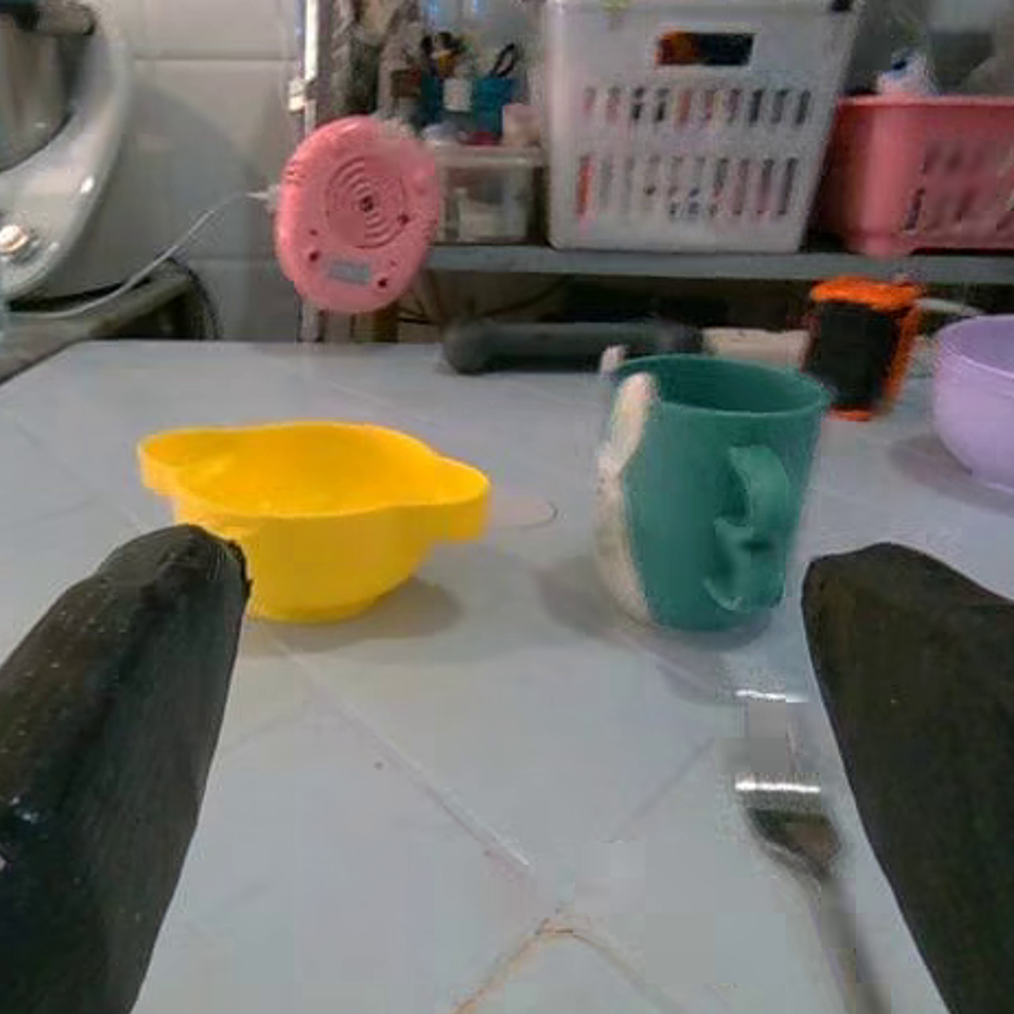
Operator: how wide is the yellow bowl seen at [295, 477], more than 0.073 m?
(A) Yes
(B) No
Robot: A
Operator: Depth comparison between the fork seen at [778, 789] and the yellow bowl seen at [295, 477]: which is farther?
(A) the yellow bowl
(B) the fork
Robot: A
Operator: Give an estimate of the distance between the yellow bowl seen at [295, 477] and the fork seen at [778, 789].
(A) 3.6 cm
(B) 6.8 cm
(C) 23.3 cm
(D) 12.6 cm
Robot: C
